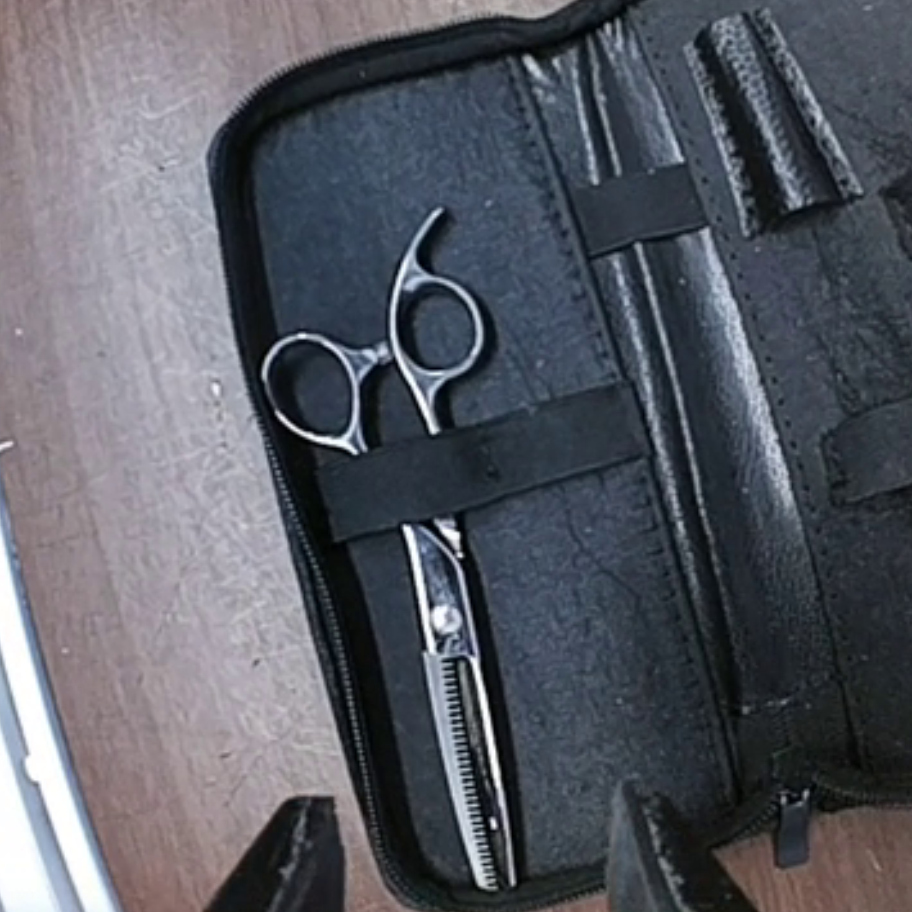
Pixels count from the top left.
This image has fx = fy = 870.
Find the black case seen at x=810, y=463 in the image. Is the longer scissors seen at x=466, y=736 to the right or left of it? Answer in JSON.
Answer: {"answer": "left"}
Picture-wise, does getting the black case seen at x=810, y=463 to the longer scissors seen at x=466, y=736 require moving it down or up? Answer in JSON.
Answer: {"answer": "down"}
